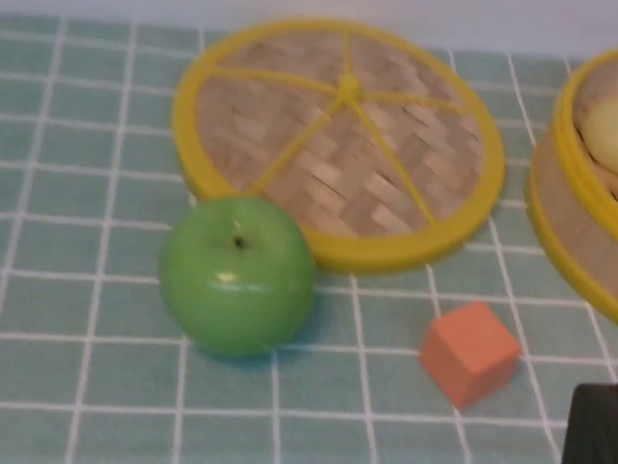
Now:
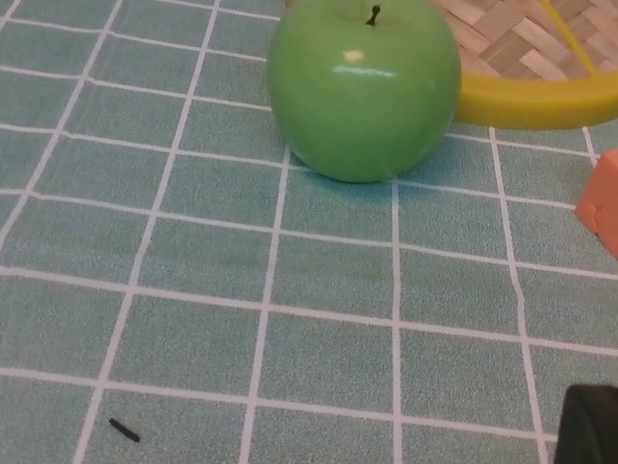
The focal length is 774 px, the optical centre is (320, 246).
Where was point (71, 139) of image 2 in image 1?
[3, 339]
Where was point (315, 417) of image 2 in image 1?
out of view
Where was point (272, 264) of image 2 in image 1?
[177, 446]
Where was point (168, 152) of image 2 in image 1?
[85, 341]
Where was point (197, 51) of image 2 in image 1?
[101, 225]
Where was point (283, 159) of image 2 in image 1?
[181, 336]
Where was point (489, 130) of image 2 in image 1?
[350, 278]
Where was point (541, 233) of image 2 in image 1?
[392, 383]
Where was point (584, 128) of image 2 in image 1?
[427, 266]
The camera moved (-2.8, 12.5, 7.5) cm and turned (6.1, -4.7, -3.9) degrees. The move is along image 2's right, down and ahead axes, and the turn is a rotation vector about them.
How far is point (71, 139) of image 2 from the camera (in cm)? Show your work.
In image 1: (3, 339)
Lens distortion: small
Corrected for the turn = (3, 339) rotated by (-6.1, 4.7, 3.9) degrees = (62, 400)
Parallax in y = 400 - 139 = 261 px
Pixels from centre = 400 - 246 = 154 px
Depth = (focal length * move down - pixels from centre * move ahead) / parallax = (774 * 12.5 - 154 * 7.5) / 261 = (9675 - 1155) / 261 = 8520 / 261 = 32.6 cm
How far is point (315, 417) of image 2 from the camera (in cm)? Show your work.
In image 1: out of view, so can't triangulate
Depth ≈ 25.0 cm
